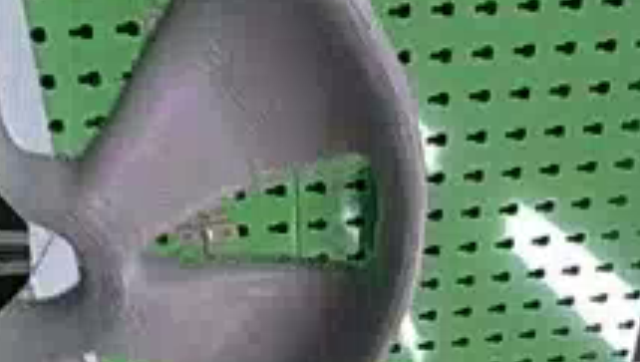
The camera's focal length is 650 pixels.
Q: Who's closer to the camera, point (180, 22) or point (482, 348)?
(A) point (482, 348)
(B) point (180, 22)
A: B
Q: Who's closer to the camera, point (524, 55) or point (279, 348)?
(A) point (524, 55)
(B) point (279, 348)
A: B
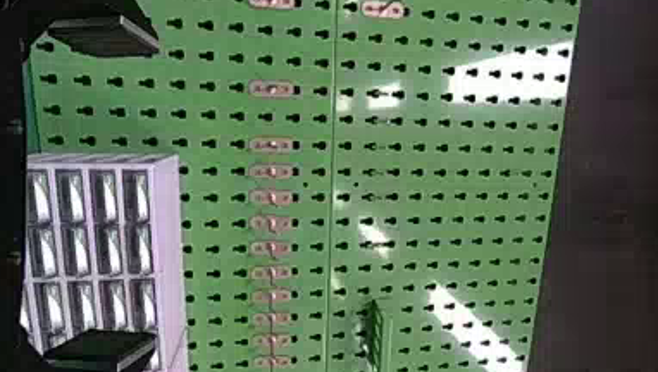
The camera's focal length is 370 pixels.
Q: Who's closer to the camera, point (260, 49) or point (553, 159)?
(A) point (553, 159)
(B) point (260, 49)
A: B
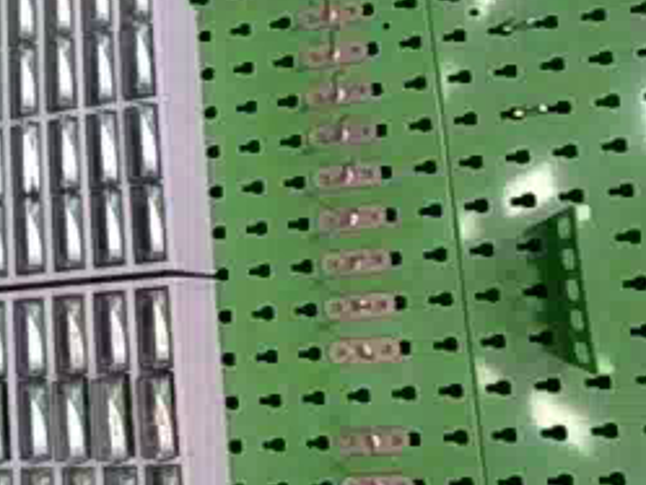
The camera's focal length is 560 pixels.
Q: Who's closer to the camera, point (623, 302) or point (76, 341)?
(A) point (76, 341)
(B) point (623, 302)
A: A
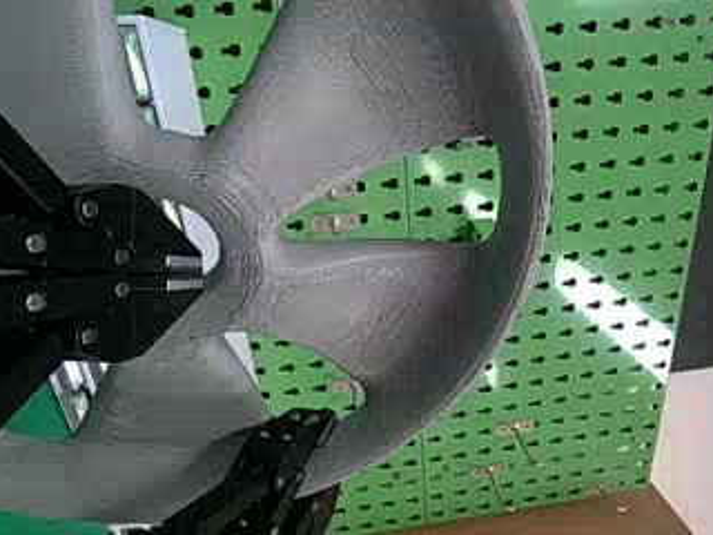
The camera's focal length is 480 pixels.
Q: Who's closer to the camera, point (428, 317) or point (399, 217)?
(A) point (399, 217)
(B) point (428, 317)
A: B
